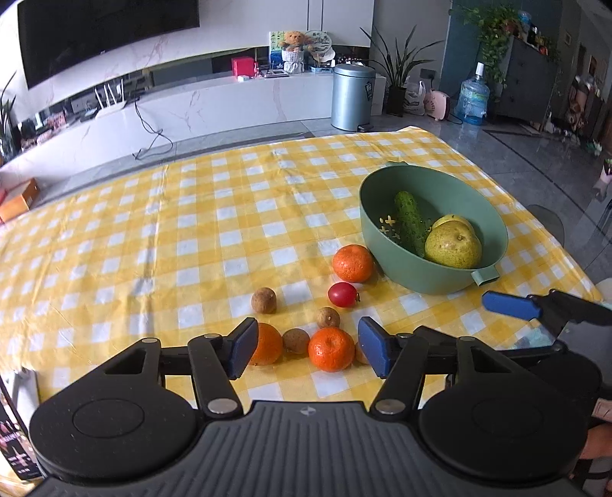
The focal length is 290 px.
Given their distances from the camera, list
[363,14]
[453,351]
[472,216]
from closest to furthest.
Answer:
[453,351], [472,216], [363,14]

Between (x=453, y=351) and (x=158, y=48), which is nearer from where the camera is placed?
(x=453, y=351)

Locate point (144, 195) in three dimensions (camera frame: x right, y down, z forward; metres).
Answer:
(-0.293, -0.109, 0.449)

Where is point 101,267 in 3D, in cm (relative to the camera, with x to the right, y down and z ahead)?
(-29.6, 1.7, 33.5)

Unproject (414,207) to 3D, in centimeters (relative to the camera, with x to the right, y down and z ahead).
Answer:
(14.3, -6.5, 36.0)

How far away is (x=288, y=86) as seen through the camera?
4.935 feet

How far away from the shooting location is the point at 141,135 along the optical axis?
53.72 inches

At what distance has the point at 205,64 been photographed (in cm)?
144.8

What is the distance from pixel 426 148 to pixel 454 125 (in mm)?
1747

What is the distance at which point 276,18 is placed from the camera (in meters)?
1.329

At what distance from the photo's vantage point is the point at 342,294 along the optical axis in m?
0.297

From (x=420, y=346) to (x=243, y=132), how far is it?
170.2 cm

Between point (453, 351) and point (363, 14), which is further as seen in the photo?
point (363, 14)

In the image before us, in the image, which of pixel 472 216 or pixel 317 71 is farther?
pixel 317 71

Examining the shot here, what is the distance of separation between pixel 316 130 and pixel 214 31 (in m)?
0.930

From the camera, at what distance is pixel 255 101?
1.501 m

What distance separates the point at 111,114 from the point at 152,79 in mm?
385

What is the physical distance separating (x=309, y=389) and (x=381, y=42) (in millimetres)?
2257

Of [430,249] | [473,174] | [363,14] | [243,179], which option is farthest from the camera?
[363,14]

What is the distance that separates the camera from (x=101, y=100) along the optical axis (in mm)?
1239

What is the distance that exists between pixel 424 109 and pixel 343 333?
2205 millimetres

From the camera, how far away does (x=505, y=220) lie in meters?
0.424

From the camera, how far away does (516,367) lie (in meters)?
0.066
